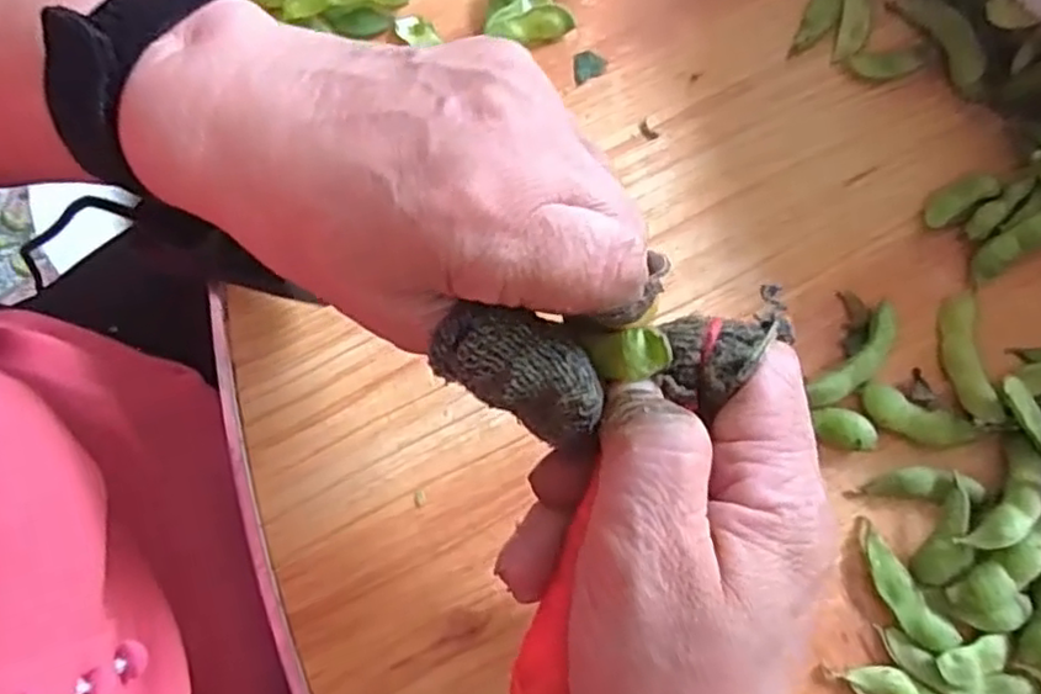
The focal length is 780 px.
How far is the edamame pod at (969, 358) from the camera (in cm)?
28.1
